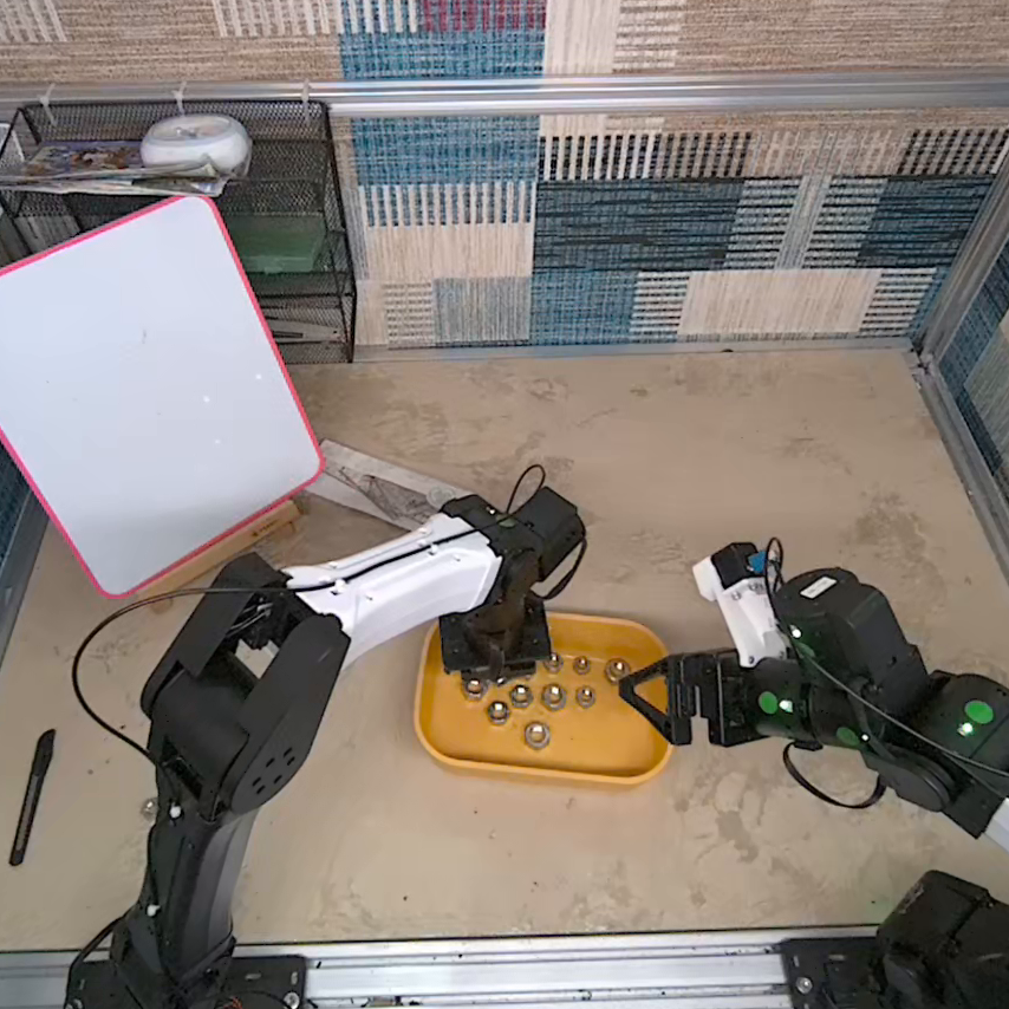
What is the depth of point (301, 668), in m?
0.509
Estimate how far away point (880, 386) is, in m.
1.201
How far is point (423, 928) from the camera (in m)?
0.794
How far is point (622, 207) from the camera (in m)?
1.105
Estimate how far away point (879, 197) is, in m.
1.093
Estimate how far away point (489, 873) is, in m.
0.825
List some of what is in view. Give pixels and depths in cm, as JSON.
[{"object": "yellow plastic storage box", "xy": [566, 718], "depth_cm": 90.5}, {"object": "wooden whiteboard easel", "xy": [288, 515], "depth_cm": 100.7}, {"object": "black mesh shelf rack", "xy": [70, 181], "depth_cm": 80.7}, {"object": "white round device", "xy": [219, 147], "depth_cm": 89.5}]
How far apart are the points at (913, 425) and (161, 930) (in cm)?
100.8
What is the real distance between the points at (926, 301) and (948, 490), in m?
0.286
